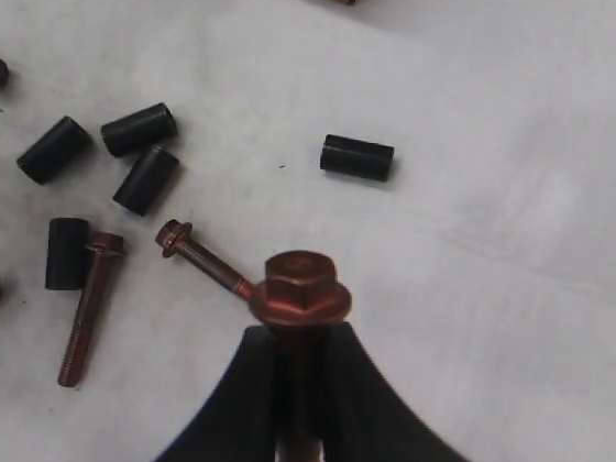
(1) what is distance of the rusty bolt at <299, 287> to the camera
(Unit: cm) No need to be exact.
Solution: 10 centimetres
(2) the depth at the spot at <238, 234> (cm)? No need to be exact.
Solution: 26 centimetres
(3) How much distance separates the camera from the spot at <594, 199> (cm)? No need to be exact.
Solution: 25 centimetres
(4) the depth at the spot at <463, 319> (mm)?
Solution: 252 millimetres
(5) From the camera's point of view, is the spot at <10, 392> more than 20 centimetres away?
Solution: yes
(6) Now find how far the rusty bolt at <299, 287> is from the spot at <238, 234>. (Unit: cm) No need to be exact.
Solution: 17 centimetres
